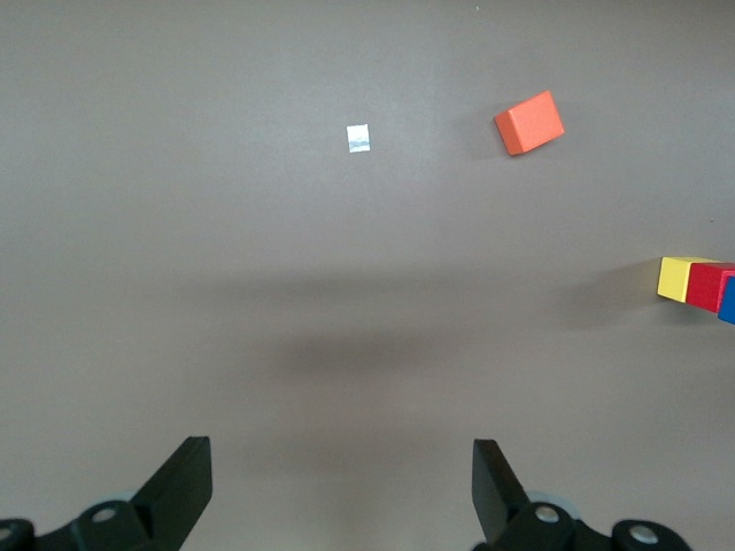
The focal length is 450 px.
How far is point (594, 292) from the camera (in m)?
0.568
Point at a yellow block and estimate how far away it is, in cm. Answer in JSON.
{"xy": [677, 277], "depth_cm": 54.0}
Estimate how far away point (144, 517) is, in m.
0.111
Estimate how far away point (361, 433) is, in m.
0.594
